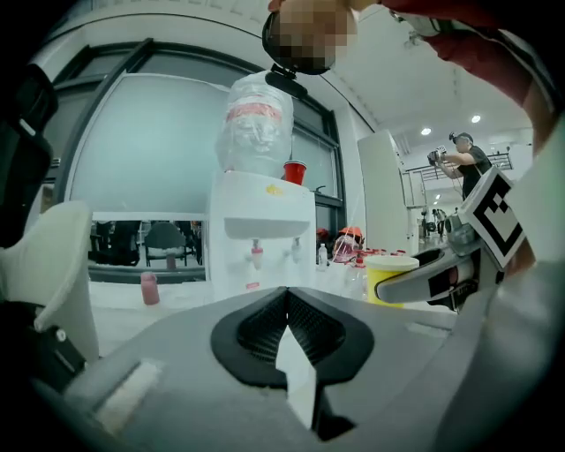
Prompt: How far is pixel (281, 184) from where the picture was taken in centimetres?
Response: roughly 32.8 centimetres

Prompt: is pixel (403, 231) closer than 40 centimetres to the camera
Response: no

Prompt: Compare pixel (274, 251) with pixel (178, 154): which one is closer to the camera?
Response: pixel (274, 251)

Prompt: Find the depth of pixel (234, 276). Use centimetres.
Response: roughly 28.2 centimetres

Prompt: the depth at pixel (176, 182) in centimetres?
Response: roughly 71.7 centimetres

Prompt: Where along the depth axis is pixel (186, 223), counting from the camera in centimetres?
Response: roughly 78.4 centimetres

